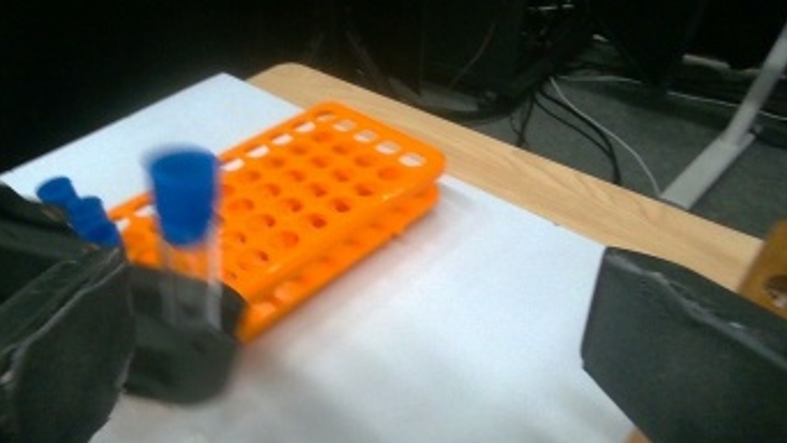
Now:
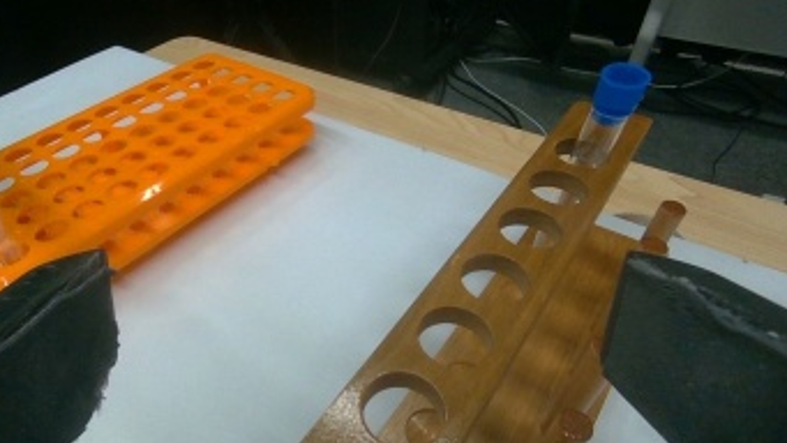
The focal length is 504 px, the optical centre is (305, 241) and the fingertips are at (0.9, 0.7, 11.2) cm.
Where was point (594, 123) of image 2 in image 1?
out of view
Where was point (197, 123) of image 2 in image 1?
[324, 186]
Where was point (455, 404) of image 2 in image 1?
out of view
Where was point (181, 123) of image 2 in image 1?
[307, 184]
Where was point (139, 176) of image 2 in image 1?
[271, 243]
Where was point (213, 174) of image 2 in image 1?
[343, 243]
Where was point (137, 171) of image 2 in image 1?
[268, 237]
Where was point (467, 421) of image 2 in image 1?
out of view
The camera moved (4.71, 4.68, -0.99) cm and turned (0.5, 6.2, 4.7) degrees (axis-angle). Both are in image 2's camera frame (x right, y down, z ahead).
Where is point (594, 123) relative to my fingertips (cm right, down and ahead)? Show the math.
Same point in image 1: out of view, so can't triangulate
Estimated depth ≈ 19.9 cm
Right of the camera = (x − centre x) × depth / focal length = (594 − 305) × 19.9 / 504 = 11.4 cm
Down from the camera = (y − centre y) × depth / focal length = (123 − 241) × 19.9 / 504 = -4.7 cm
From the fingertips = (right, down, depth) − fingertips = (11.4, -4.7, 19.9) − (0.9, 0.7, 11.2) = (10.5, -5.4, 8.7) cm
Is that point where the fingertips would close? no
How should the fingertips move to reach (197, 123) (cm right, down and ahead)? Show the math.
Same point in image 1: (324, 186)
Lens distortion: small
Corrected for the turn = (324, 186) rotated by (-0.5, -6.2, -4.7) degrees = (265, 191)
Disparity in x = 265 − 197 = 68 px
Pixels from centre = 265 − 305 = -40 px
Depth = (focal length × move right − pixels from centre × move ahead) / disparity = (504 × 4.71 − (-40) × (-0.99)) / 68 = (2373.84 − 39.6) / 68 = 2334.24 / 68 = 34.3 cm
Right of the camera = (x − centre x) × depth / focal length = (197 − 305) × 34.3 / 504 = -7.3 cm
Down from the camera = (y − centre y) × depth / focal length = (123 − 241) × 34.3 / 504 = -8.0 cm
From the fingertips = (right, down, depth) − fingertips = (-7.3, -8.0, 34.3) − (0.9, 0.7, 11.2) = (-8.2, -8.7, 23.1) cm
Is that point where the fingertips would close? no
